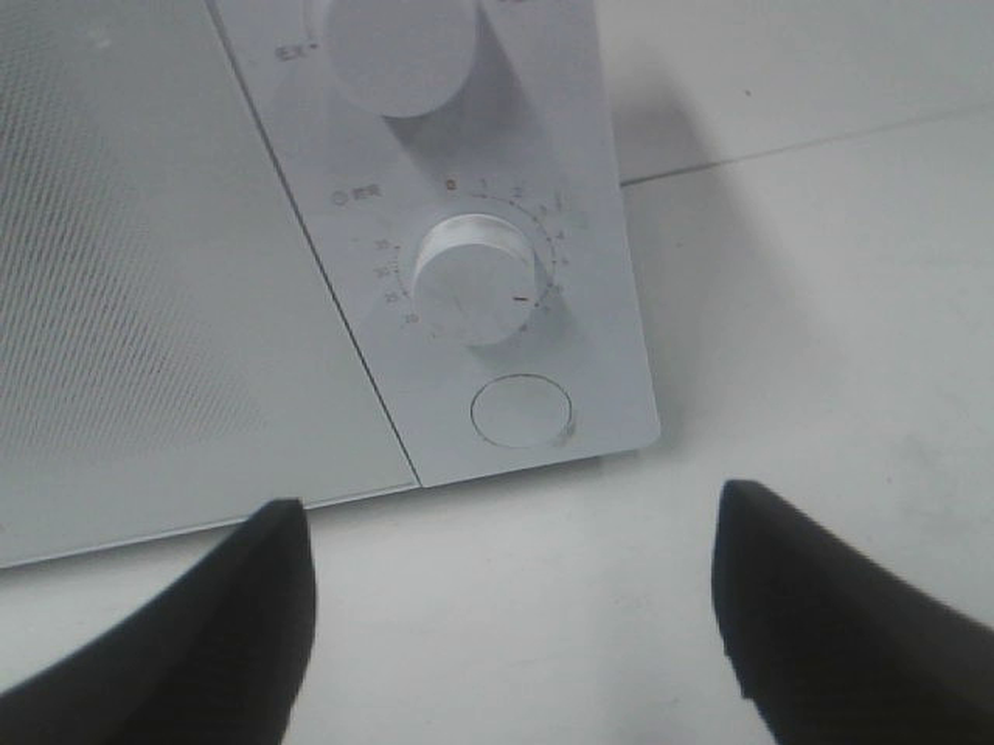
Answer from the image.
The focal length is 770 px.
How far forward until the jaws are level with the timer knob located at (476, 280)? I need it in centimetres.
11.4 centimetres

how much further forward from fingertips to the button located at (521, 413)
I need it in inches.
5.7 inches

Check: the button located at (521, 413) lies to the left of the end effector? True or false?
false

